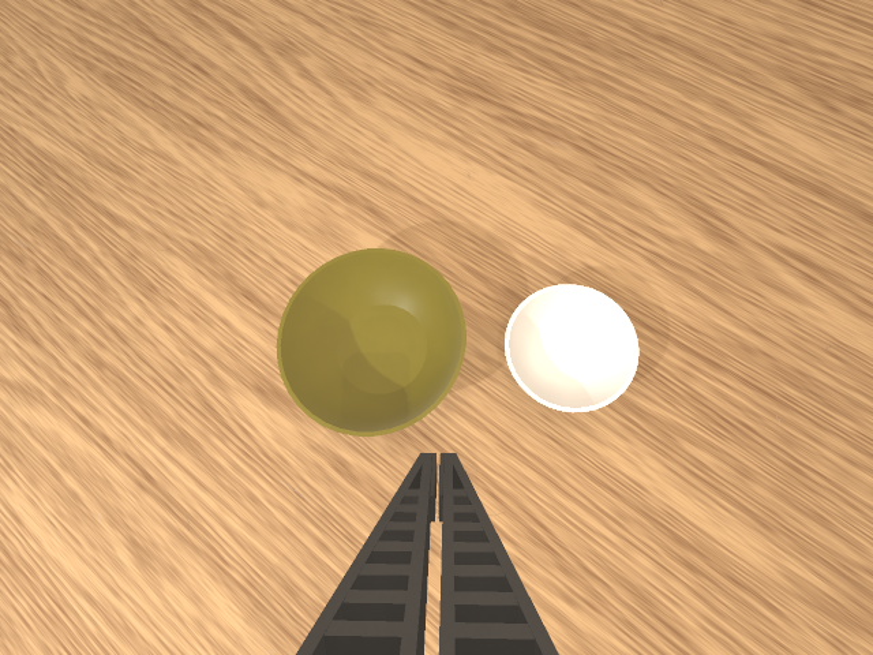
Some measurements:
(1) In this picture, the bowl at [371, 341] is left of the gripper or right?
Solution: left
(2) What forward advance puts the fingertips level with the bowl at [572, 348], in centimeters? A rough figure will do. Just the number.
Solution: 21
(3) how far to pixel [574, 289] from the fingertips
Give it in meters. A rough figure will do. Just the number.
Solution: 0.23
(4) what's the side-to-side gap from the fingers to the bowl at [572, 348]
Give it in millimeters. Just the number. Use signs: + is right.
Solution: 96
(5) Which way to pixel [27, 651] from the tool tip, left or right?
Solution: left
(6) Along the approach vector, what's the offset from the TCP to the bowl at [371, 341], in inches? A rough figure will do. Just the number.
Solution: 9
